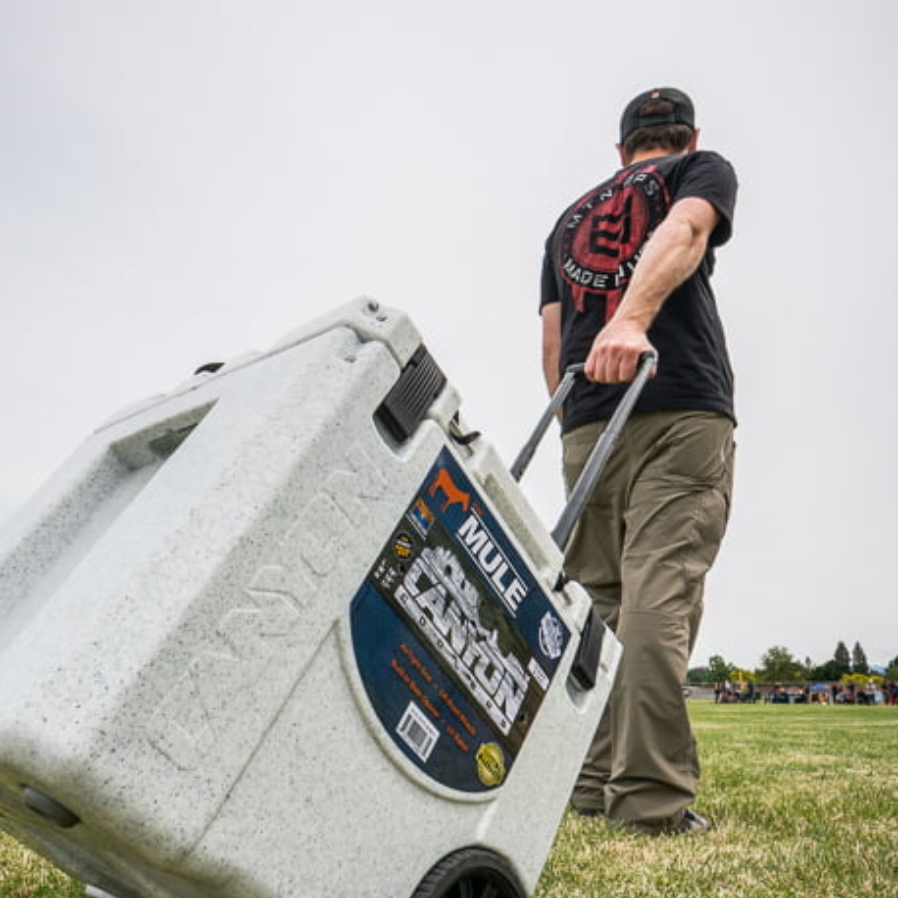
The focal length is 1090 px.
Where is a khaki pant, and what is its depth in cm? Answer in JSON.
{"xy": [649, 600], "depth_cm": 230.3}
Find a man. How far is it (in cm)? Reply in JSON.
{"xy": [657, 451], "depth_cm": 237.4}
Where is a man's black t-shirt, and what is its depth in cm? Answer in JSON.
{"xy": [610, 267], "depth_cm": 245.7}
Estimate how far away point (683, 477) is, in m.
2.33
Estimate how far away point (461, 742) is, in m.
1.32
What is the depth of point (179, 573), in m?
1.10
